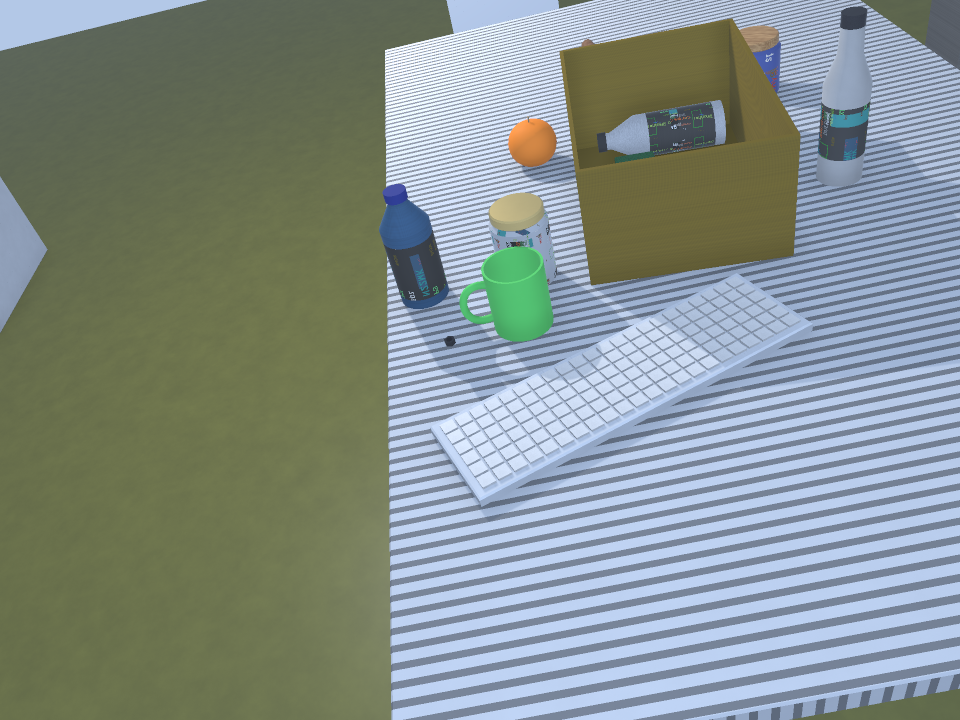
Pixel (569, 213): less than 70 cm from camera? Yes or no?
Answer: No
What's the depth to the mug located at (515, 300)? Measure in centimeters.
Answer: 99.8
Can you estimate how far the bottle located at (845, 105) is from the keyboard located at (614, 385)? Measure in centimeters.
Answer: 50.7
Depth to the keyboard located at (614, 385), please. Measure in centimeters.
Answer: 92.7
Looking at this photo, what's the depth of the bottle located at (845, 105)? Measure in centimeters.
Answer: 107.6
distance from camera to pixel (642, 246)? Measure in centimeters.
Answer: 105.6
